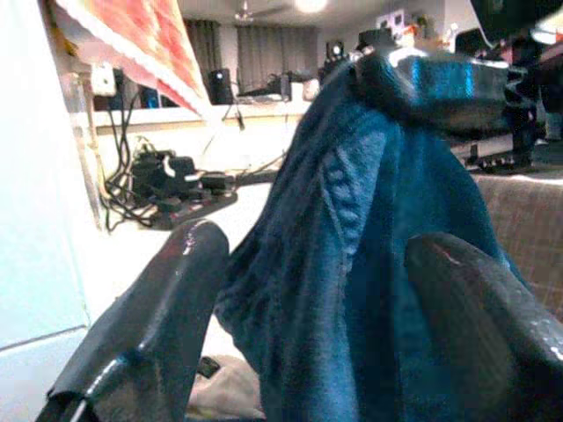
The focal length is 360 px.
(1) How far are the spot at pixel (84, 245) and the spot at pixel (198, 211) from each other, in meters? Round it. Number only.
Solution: 0.49
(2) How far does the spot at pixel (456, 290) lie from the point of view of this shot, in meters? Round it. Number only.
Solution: 0.08
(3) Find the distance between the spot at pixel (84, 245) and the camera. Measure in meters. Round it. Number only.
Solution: 0.27
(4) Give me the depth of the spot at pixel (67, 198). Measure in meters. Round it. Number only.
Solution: 0.25
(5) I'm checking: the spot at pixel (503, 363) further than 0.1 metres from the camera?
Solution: no
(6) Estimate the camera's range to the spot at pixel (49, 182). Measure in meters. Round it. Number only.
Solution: 0.24
